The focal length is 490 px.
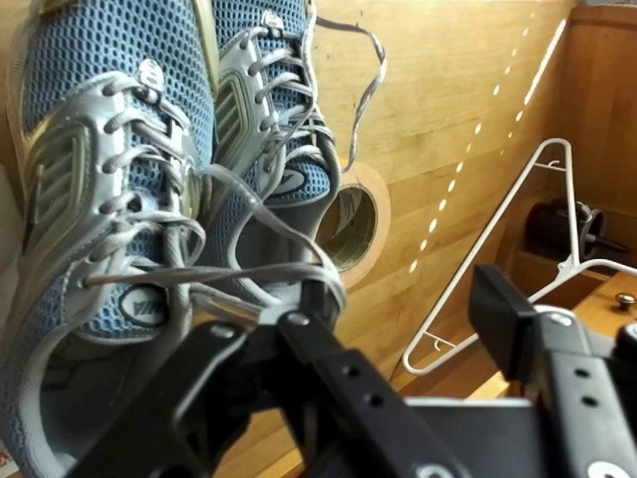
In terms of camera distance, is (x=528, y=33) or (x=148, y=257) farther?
(x=528, y=33)

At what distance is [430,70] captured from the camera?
52.1 centimetres

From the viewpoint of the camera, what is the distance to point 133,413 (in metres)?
0.089

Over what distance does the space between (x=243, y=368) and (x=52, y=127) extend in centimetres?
14.2

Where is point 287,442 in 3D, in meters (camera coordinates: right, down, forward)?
(-0.033, 0.218, 0.519)

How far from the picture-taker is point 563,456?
74 millimetres

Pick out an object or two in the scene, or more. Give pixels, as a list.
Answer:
- grey shoelace (272,272)

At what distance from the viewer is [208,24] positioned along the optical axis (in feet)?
0.820

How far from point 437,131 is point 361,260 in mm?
202

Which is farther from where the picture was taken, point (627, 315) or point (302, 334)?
point (627, 315)

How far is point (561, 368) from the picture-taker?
0.097m

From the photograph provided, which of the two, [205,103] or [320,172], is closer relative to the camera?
[205,103]

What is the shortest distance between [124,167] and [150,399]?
126mm

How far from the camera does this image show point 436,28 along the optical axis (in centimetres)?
51.0

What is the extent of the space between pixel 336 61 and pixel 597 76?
47.1 cm

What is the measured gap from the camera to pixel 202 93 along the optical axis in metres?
0.240

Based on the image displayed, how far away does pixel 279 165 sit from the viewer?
28.3 centimetres

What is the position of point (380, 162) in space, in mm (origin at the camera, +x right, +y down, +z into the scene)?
(64, -79, 508)
